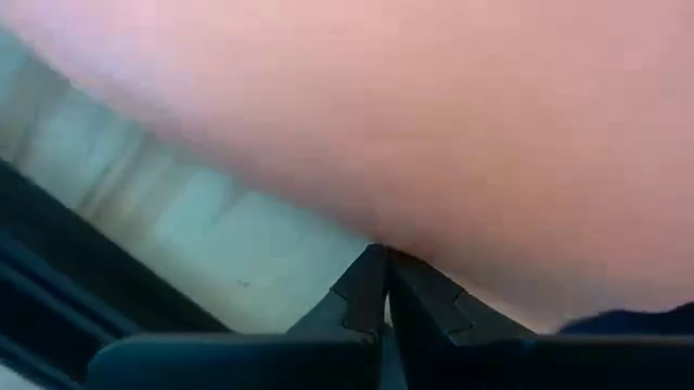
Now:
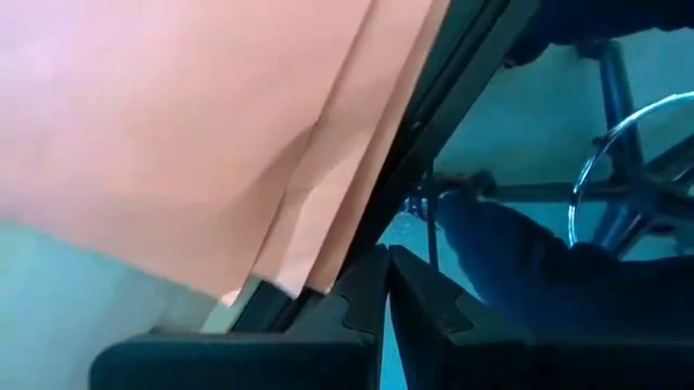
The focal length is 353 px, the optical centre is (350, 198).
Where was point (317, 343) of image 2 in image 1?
on the gripper
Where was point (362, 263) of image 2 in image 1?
on the gripper
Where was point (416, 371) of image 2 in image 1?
on the gripper
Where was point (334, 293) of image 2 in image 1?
on the gripper
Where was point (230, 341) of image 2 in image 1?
on the gripper
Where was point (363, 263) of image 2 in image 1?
on the gripper
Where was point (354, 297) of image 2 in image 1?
on the gripper
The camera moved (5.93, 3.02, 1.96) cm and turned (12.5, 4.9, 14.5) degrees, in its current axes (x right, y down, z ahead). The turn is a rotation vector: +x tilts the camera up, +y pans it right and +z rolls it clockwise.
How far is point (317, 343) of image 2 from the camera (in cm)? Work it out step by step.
In image 1: it moves with the camera, so can't triangulate
Depth by eye ≈ 3.4 cm
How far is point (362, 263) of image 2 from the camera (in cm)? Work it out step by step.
In image 1: it moves with the camera, so can't triangulate
Depth by eye ≈ 8.8 cm
